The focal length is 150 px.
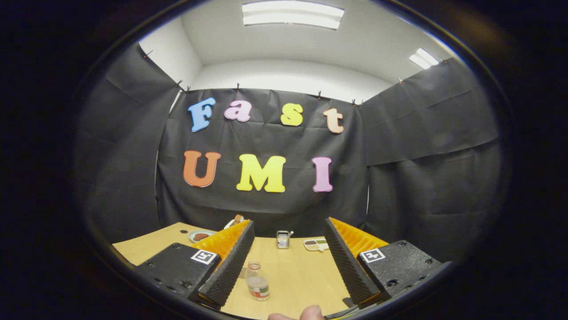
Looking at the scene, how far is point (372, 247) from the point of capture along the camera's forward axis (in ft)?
0.27

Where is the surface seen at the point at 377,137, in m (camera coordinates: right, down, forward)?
(0.728, -0.263, 1.012)

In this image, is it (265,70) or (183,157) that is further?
(265,70)

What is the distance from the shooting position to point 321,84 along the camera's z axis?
140.5 centimetres

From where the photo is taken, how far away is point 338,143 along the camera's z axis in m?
1.13

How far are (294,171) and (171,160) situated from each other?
103.3 centimetres

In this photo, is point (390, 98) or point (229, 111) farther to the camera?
point (229, 111)

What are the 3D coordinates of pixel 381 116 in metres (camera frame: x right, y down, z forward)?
(0.774, -0.471, 0.965)

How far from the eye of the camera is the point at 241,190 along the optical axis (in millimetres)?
969

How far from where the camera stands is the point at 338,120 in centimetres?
121.1

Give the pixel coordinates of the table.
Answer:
(302, 275)

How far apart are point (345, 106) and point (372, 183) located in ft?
2.87

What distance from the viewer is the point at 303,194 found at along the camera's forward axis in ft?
3.29

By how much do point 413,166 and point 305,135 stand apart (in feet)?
2.83

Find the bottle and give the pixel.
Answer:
(257,281)

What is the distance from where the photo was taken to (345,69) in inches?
61.95

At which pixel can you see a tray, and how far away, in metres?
[316, 244], 0.694 metres

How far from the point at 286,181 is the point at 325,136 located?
52.5 cm

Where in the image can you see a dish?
(200, 236)

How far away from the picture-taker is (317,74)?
4.780ft

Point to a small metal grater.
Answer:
(282,239)

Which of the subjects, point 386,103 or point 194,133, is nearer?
point 386,103
